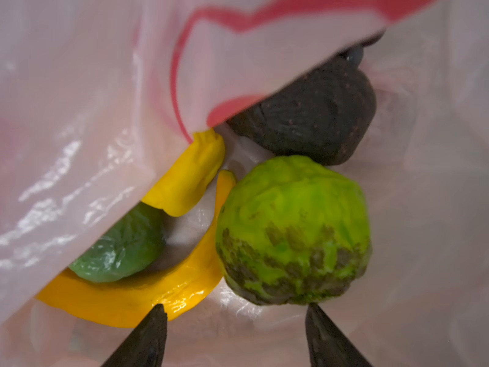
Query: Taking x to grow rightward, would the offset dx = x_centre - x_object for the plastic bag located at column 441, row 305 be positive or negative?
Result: negative
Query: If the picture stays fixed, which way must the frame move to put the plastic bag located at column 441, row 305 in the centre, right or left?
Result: right
